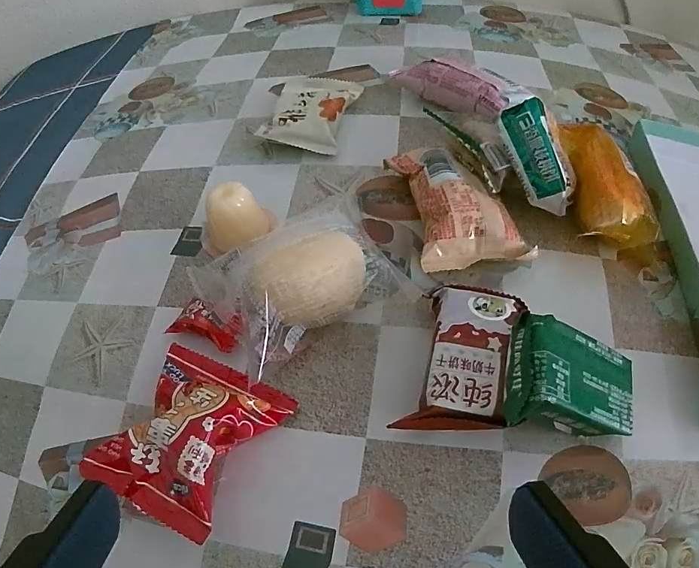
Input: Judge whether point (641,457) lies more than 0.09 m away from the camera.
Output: Yep.
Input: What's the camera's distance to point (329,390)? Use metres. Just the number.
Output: 0.223
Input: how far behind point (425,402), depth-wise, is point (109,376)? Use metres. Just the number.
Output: 0.044
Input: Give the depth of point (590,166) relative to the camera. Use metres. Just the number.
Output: 0.249
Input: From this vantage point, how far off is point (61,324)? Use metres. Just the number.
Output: 0.261
